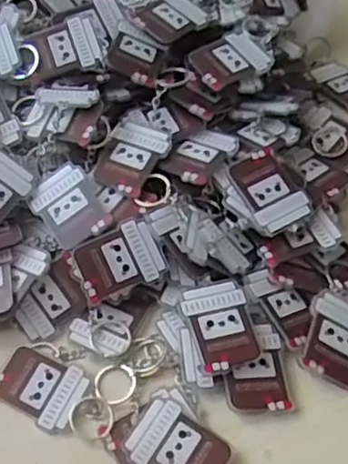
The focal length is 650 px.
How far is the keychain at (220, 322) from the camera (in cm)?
37.9
